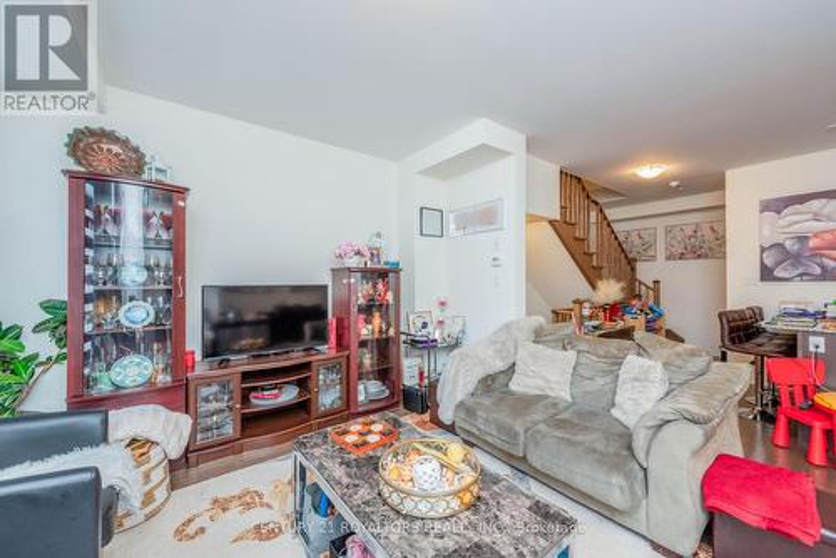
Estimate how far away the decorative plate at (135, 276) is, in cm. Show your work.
Edge pixels: (120, 275), (147, 275)
Actual span ≈ 19.1 cm
Span in the image = 147 - 120 = 27 px
Focal length ≈ 350 px
Depth = focal length · actual span / span in the image = 350 · 19.1 / 27 = 247.6 cm
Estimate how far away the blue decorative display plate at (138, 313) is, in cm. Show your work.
Edge pixels: (118, 314), (155, 314)
Actual span ≈ 25.6 cm
Span in the image = 155 - 118 = 37 px
Depth = focal length · actual span / span in the image = 350 · 25.6 / 37 = 242.2 cm
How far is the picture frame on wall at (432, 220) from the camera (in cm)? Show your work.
Edge pixels: (431, 207), (431, 237)
Actual span ≈ 34.5 cm
Span in the image = 237 - 207 = 30 px
Depth = focal length · actual span / span in the image = 350 · 34.5 / 30 = 402.5 cm
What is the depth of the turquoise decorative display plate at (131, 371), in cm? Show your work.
Edge pixels: (108, 371), (153, 371)
Actual span ≈ 30.2 cm
Span in the image = 153 - 108 = 45 px
Depth = focal length · actual span / span in the image = 350 · 30.2 / 45 = 234.9 cm
